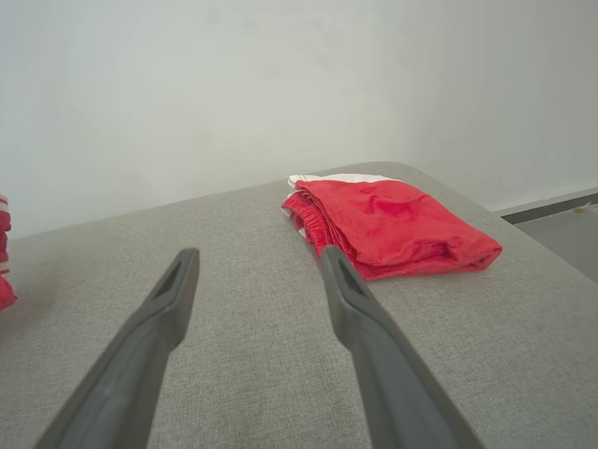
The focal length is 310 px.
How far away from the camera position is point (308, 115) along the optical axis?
1.967ft

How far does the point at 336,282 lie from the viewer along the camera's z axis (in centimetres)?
9.4

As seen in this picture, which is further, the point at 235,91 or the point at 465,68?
the point at 465,68

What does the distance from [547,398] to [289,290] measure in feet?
0.618

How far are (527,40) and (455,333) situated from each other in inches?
26.28

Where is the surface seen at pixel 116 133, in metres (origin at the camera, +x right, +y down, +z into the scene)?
(-0.328, -0.164, 0.533)

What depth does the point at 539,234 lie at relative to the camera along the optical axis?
0.806 metres

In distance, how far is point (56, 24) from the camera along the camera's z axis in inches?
17.46

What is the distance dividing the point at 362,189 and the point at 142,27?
17.13 inches

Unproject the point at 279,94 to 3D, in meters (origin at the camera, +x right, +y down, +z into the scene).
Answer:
(-0.036, -0.235, 0.571)

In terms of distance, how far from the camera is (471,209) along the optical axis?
389 mm

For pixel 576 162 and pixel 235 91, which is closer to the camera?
pixel 235 91

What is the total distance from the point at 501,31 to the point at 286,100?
0.419m

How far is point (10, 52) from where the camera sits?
44.1cm

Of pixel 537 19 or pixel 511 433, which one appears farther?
pixel 537 19

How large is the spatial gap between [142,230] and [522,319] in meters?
0.404

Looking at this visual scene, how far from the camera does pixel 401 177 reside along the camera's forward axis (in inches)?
18.88

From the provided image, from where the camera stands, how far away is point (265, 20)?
514 millimetres

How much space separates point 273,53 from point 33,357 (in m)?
0.540

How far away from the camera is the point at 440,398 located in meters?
0.059

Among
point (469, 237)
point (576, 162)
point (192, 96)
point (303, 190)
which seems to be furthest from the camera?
point (576, 162)

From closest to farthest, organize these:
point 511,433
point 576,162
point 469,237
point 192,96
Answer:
point 511,433 → point 469,237 → point 192,96 → point 576,162

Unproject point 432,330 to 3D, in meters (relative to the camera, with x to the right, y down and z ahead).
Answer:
(0.100, 0.079, 0.231)
